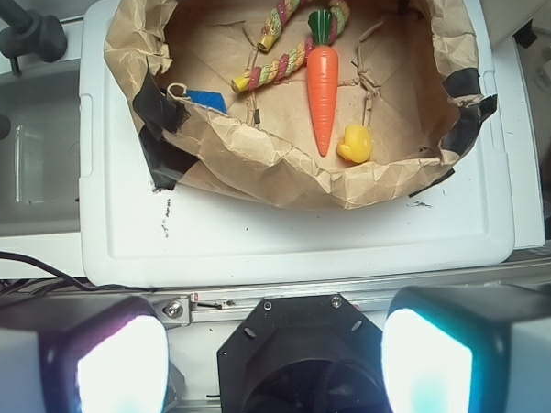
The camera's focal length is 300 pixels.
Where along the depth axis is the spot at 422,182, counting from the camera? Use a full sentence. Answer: The photo places the spot at 422,182 at a depth of 0.179 meters.
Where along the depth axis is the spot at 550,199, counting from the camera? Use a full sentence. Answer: The photo places the spot at 550,199 at a depth of 0.283 meters.
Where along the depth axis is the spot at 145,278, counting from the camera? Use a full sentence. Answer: The photo places the spot at 145,278 at a depth of 0.268 meters.
